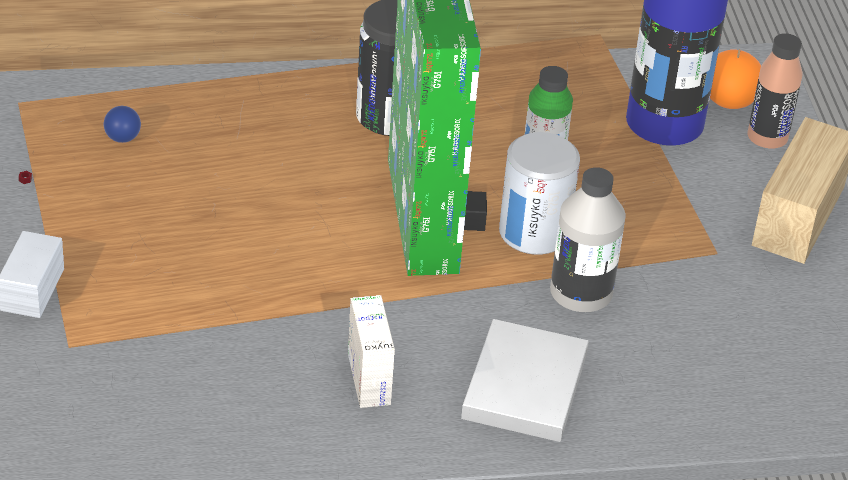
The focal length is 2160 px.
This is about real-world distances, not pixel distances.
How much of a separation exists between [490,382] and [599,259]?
17.1 cm

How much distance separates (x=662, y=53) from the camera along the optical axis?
230.7cm

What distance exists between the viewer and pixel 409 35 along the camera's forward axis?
2112 mm

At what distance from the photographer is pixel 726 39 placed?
3.636m

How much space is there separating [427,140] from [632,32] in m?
0.821

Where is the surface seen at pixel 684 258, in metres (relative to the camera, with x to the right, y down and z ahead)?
(0.271, 0.019, 2.250)

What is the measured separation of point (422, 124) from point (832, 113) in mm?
1582

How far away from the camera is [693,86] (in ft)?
7.656

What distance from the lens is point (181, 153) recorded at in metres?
2.327

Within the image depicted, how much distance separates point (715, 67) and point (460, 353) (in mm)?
506

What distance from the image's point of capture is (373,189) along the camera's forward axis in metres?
2.301

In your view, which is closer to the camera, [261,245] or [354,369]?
[354,369]

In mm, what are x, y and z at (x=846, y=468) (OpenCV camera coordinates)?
(405, 219, 2072)

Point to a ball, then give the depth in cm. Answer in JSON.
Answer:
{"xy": [122, 124], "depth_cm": 230.6}

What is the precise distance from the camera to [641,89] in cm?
235.6

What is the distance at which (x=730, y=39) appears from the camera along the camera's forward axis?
363.7cm

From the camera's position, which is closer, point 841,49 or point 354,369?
point 354,369

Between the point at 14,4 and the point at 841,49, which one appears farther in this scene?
the point at 841,49
